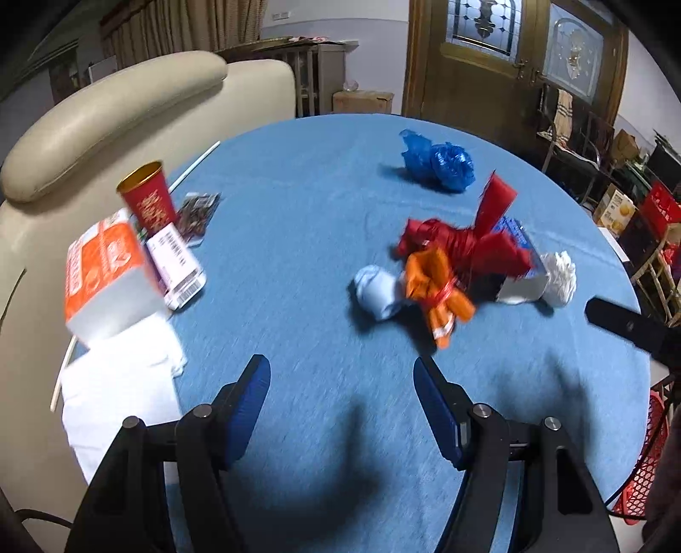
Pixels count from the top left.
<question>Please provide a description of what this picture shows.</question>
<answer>The picture shows black gripper fingers in front of a round table with a blue covering, on which crumpled bags, a cup, packages and white tissues are placed, with a cream padded seat and wooden doors nearby.</answer>
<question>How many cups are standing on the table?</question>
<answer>One cup.</answer>
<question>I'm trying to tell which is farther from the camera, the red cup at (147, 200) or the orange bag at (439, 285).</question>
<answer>The red cup</answer>
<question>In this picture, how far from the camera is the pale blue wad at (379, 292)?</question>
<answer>~7.1 inches</answer>
